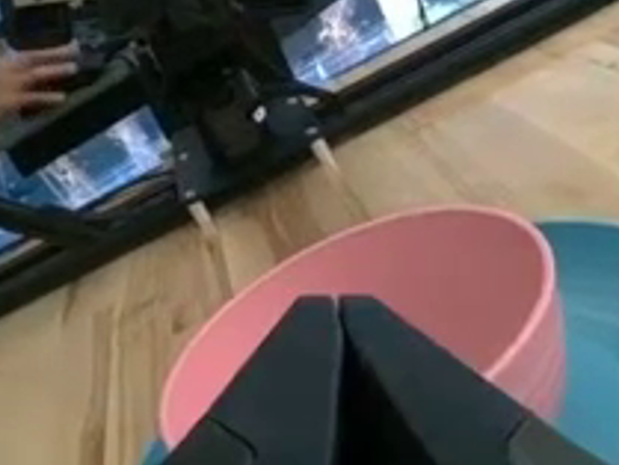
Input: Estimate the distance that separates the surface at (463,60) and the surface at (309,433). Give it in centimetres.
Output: 72.8
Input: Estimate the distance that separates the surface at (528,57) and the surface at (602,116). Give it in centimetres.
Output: 16.2
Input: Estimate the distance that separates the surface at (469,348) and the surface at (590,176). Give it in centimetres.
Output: 19.0
